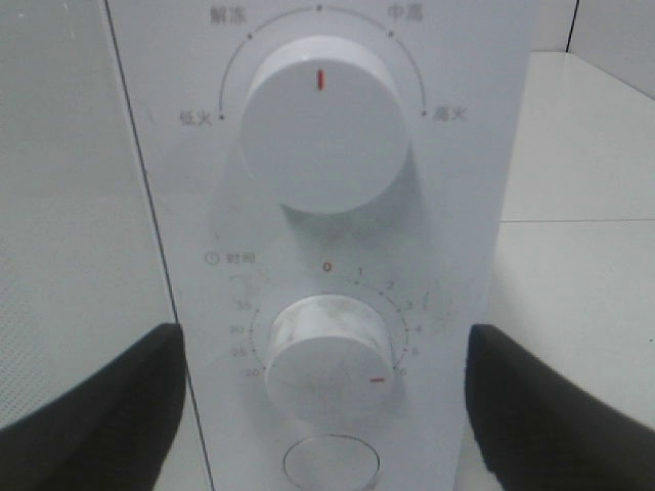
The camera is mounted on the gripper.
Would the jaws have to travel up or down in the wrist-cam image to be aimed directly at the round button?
down
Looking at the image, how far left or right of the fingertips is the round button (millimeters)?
2 right
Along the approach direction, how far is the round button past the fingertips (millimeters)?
52
